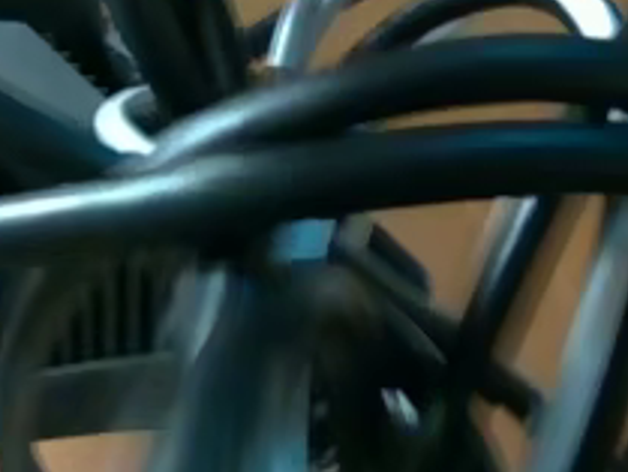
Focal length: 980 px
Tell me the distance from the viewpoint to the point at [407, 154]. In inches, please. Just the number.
3.0
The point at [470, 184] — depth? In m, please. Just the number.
0.077
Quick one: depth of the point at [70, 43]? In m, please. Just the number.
0.166
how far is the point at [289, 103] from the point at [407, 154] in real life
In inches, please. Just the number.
0.4
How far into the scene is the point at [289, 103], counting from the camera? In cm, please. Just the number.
7.8
